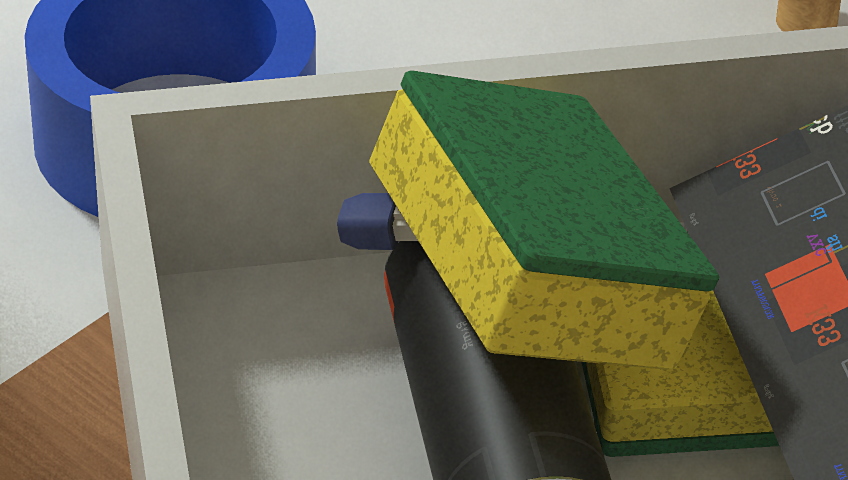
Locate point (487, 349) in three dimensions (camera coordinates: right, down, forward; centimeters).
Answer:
(1.9, 3.3, 86.5)

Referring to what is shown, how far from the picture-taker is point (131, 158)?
0.934 metres

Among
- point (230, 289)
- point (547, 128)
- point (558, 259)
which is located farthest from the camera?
point (230, 289)

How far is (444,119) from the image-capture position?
0.905m

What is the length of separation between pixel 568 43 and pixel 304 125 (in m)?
0.176

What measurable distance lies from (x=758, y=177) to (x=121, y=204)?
216 millimetres

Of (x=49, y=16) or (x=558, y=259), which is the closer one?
(x=558, y=259)

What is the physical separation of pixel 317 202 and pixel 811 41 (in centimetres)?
17.8

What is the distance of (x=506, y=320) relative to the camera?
2.815ft

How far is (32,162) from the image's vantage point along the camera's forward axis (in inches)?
41.31

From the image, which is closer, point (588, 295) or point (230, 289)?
point (588, 295)

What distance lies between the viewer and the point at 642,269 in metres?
0.866

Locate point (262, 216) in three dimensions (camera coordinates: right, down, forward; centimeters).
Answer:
(-5.5, -0.8, 99.0)

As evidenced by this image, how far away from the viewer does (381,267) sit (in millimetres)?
1005

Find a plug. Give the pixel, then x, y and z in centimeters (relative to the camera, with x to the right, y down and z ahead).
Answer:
(372, 222), at (-1.7, -0.6, 93.5)

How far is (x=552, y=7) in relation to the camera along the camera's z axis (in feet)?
3.698

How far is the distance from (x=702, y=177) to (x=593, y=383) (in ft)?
0.286

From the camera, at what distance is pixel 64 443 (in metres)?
0.941
